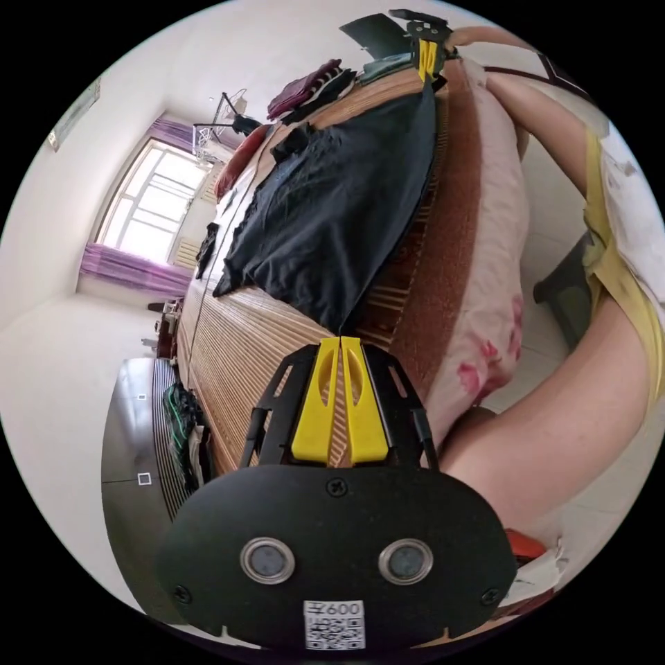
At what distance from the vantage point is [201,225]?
3.038m

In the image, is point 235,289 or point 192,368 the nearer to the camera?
point 235,289

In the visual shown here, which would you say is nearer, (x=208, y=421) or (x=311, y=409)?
(x=311, y=409)

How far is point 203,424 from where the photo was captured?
0.598m

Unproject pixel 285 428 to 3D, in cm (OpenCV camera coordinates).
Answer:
(-2.0, 3.5, 6.9)

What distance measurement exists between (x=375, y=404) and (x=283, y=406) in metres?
0.039

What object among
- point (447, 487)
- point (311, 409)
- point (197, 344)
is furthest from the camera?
point (197, 344)

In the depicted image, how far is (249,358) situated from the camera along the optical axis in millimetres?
444

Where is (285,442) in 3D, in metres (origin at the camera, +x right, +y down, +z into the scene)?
(-0.019, 0.039, 0.064)

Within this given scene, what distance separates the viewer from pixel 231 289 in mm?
598

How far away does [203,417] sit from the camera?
0.644 m

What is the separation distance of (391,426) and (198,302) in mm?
1272

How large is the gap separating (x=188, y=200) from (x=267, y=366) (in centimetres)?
464.4

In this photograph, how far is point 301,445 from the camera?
64 mm

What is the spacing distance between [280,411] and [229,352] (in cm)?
55.1

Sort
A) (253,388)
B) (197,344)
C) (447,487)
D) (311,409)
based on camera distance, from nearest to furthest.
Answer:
(447,487)
(311,409)
(253,388)
(197,344)

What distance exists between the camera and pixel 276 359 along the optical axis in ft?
1.203

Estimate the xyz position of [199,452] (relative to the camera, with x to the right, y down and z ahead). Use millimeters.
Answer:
(-532, 448, 567)

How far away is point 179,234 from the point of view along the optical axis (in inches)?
111.81

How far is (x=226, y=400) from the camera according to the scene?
1.665 feet

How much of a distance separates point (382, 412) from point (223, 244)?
1.111m

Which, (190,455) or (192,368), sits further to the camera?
(192,368)

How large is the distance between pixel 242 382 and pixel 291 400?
446 mm
